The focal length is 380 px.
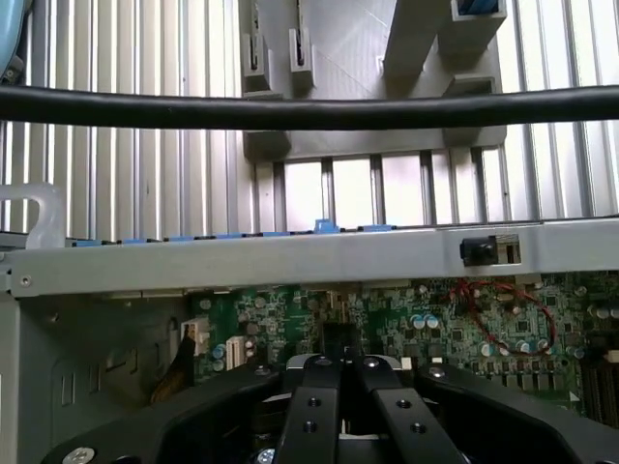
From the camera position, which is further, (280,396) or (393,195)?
(393,195)

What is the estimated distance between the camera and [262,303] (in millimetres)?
283

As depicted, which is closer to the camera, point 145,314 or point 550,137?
point 145,314

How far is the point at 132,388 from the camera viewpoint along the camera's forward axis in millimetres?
217

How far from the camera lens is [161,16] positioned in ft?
1.077

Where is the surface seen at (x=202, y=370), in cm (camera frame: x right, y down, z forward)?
(-7.9, 10.0, 28.2)

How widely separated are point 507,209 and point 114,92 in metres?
0.338

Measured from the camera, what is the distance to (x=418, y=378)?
0.109 metres

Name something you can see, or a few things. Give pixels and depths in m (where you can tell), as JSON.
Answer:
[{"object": "black cable", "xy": [290, 108]}, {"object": "green motherboard", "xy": [434, 324], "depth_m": 0.263}]

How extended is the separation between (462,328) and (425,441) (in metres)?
0.216

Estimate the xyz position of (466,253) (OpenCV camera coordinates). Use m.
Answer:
(0.053, 0.006, 0.127)

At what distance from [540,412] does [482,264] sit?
5.3 centimetres

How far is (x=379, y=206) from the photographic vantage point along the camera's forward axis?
30.3 cm

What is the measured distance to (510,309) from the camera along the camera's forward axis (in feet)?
0.878

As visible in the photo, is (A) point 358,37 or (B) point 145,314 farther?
(A) point 358,37

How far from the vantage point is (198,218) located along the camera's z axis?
0.310 meters

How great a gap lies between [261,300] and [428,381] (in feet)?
0.623

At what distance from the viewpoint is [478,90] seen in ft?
0.888
